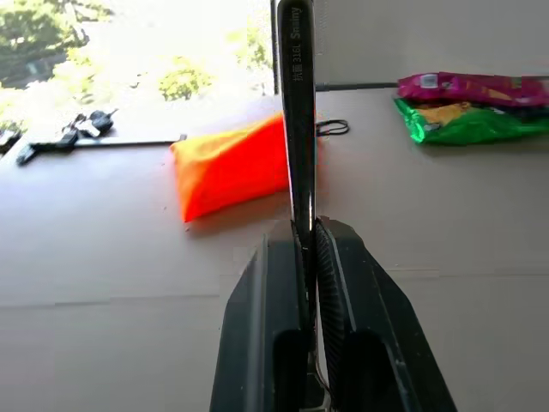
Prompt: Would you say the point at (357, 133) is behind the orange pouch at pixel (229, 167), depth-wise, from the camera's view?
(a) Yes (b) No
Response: (a)

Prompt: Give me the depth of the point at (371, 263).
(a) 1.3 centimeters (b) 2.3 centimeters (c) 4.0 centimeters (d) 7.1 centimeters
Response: (d)

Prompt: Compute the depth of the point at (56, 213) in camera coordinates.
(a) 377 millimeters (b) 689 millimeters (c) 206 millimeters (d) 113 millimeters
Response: (a)

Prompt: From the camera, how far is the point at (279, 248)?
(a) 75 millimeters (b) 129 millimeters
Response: (a)

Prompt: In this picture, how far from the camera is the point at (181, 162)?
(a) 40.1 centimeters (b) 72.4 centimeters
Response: (a)

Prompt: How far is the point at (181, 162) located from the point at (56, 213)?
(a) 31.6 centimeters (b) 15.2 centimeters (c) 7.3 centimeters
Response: (b)

